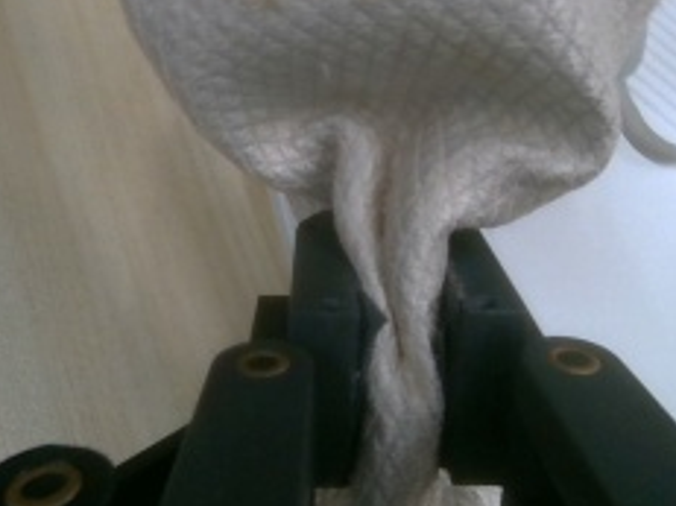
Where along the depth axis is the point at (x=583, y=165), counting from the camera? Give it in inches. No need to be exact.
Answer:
3 inches.
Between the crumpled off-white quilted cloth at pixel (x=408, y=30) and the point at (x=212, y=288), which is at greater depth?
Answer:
The point at (x=212, y=288).
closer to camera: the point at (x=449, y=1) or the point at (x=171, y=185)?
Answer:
The point at (x=449, y=1).
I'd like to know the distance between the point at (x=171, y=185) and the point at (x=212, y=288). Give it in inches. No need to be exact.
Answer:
1 inch.
